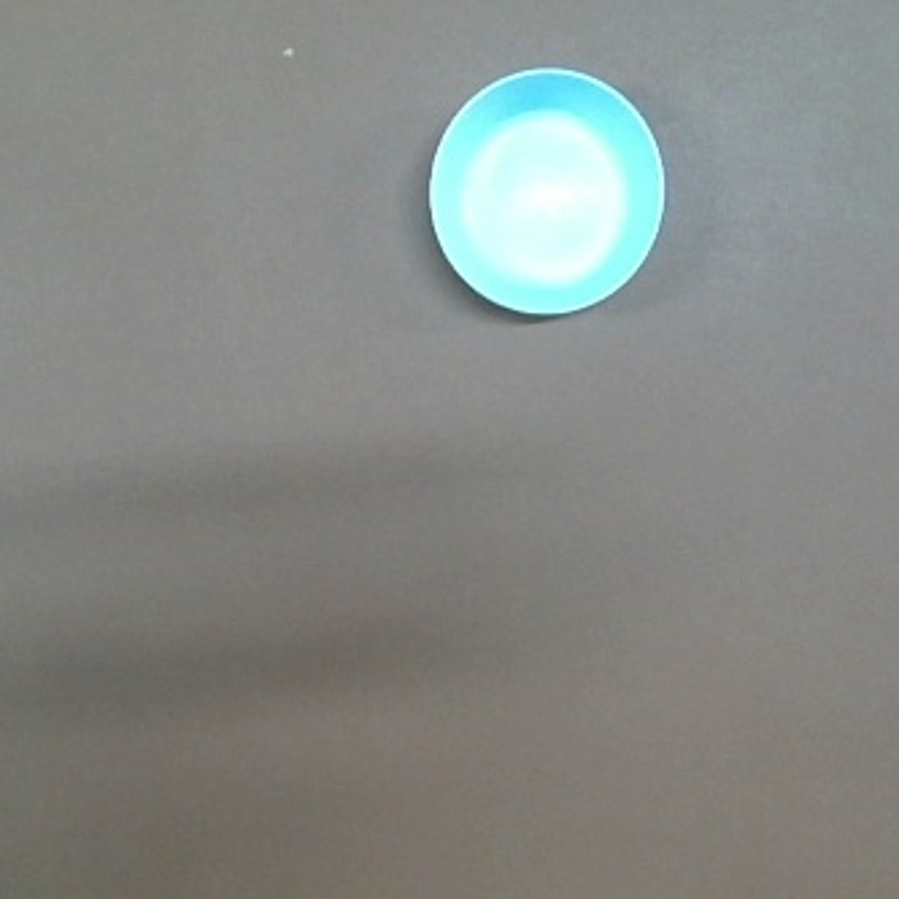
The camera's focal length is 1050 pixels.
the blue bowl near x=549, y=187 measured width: 4.9in
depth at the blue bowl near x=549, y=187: 22.3in
